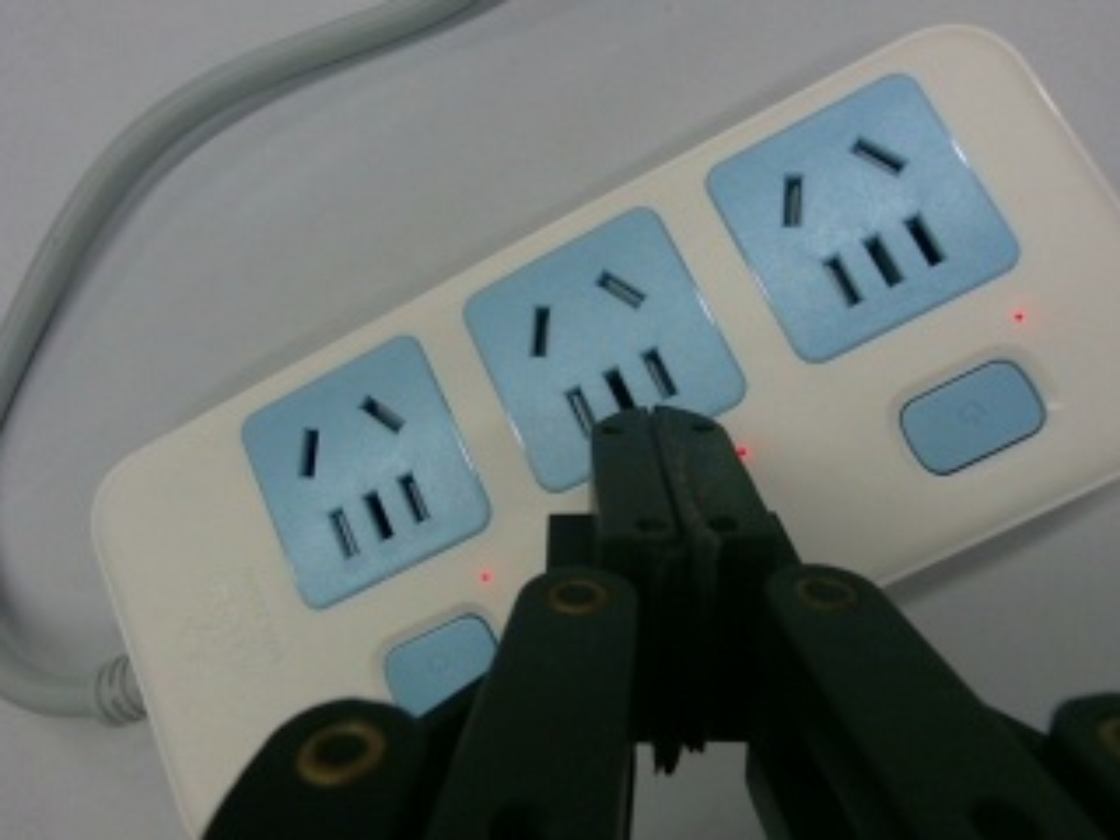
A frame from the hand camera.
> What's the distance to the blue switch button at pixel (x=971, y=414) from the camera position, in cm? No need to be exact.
10
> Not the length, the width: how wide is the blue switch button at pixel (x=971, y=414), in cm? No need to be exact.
1
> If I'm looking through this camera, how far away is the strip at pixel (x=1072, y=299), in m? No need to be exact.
0.10
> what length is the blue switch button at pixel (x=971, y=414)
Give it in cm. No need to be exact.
2
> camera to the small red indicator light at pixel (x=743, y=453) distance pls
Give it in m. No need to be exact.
0.11
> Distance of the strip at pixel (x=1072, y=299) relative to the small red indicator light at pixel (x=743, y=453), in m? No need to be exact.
0.05
